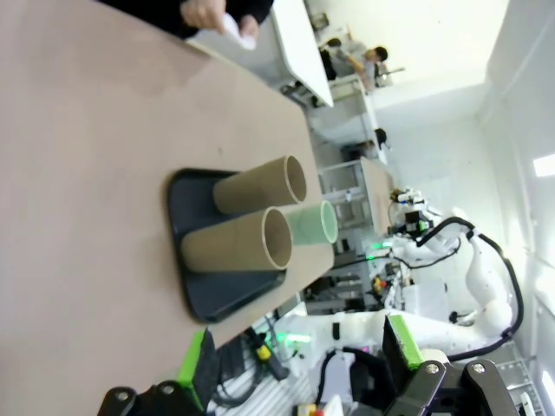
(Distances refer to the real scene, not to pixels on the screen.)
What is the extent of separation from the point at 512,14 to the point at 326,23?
3.395m

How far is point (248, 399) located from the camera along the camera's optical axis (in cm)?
76.0

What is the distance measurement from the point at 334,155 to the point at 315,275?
361.5 cm

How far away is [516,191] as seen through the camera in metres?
3.275

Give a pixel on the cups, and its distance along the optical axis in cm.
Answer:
(238, 243), 42.3 cm

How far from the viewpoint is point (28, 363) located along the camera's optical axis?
9.08 inches

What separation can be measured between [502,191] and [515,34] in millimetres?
2525

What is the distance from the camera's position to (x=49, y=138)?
309 millimetres

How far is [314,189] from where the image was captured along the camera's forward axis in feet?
3.564

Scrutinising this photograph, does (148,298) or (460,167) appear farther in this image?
(460,167)

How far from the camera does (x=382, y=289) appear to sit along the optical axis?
7.987 feet

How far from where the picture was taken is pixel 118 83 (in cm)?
41.6

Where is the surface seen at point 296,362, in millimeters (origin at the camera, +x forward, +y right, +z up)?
(962, 64, -493)

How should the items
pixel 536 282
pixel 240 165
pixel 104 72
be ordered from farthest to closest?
pixel 536 282 → pixel 240 165 → pixel 104 72

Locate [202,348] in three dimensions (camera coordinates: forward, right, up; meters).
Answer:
(0.110, -0.028, -0.051)

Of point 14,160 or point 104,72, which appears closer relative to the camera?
point 14,160

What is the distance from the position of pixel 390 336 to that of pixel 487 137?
515.9 cm

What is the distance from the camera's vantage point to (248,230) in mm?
420
